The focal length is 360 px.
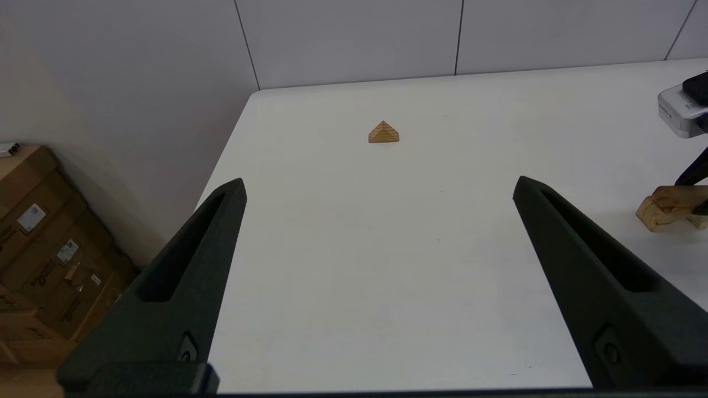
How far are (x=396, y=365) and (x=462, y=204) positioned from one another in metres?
0.218

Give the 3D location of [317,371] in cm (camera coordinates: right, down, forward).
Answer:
(-3.6, 14.6, 30.9)

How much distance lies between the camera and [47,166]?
2.997 ft

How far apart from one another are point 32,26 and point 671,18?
116.5 cm

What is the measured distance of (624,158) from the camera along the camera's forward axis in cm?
49.1

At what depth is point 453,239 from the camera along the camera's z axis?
0.407 metres

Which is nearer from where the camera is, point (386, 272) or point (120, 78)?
point (386, 272)

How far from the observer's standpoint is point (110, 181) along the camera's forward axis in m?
0.972

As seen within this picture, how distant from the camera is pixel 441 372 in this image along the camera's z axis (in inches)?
11.89

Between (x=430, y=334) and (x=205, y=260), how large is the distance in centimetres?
28.6

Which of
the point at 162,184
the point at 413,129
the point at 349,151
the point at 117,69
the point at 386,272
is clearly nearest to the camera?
the point at 386,272

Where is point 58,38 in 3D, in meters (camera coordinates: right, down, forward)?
(-0.567, -0.312, 0.667)

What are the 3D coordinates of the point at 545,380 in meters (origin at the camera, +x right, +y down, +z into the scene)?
(0.154, 0.146, 0.292)

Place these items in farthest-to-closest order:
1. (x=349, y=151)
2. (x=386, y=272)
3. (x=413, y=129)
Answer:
(x=413, y=129) → (x=349, y=151) → (x=386, y=272)

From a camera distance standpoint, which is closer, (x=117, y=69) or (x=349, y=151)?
(x=349, y=151)

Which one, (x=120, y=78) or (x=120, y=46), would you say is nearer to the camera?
(x=120, y=46)

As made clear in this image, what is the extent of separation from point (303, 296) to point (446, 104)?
1.420ft

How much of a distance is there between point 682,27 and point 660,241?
52.1cm

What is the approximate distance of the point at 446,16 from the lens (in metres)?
0.636

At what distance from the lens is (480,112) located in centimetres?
60.3

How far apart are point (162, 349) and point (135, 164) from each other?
97.0cm

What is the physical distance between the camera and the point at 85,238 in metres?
1.032

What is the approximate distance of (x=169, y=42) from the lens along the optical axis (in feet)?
2.195
